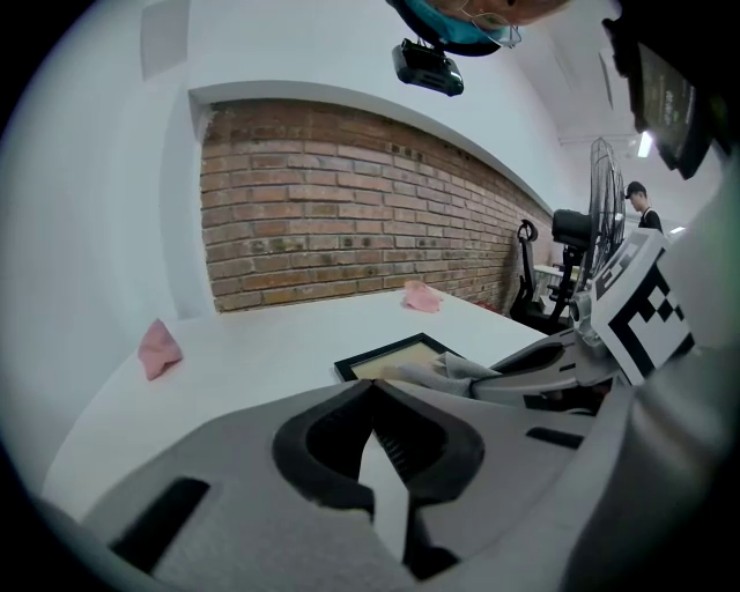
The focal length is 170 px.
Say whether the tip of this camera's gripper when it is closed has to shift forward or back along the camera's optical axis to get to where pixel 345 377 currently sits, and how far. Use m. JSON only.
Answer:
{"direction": "forward", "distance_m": 0.074}

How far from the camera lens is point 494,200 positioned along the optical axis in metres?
0.970

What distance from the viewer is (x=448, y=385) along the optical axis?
0.152 m

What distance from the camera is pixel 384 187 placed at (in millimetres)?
643

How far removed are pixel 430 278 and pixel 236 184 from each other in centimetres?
90.9

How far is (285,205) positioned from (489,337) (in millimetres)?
671

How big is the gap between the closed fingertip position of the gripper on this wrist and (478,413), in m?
0.063

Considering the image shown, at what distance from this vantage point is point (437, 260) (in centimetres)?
86.2

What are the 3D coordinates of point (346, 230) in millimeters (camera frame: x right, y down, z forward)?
(-91, -238, 627)

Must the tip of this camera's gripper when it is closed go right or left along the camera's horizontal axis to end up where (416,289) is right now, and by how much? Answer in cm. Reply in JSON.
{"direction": "right", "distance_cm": 12.0}

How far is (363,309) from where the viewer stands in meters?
0.400

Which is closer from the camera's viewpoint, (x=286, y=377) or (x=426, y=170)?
(x=286, y=377)

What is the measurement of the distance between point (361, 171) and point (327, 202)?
18.6 cm

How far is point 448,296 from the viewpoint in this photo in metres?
0.490

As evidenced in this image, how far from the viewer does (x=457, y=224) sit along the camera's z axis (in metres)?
0.863

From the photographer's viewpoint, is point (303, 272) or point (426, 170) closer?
point (303, 272)

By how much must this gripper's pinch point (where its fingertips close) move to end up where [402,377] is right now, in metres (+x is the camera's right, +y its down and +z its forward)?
(0.027, 0.038, 0.067)

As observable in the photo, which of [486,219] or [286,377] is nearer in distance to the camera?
[286,377]

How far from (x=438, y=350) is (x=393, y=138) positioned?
2.716 ft

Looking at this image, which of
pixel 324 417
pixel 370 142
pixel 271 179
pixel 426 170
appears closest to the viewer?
pixel 324 417

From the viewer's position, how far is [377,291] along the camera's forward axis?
75.6cm

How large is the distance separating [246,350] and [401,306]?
1.083 feet

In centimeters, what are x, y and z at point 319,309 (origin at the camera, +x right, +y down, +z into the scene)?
(-11.8, 3.6, 39.3)

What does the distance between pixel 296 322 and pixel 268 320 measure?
63 millimetres

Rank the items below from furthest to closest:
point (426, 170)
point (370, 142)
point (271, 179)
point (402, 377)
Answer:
point (426, 170)
point (370, 142)
point (271, 179)
point (402, 377)

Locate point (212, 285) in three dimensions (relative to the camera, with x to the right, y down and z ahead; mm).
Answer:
(-535, -30, 468)

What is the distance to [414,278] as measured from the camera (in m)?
0.826
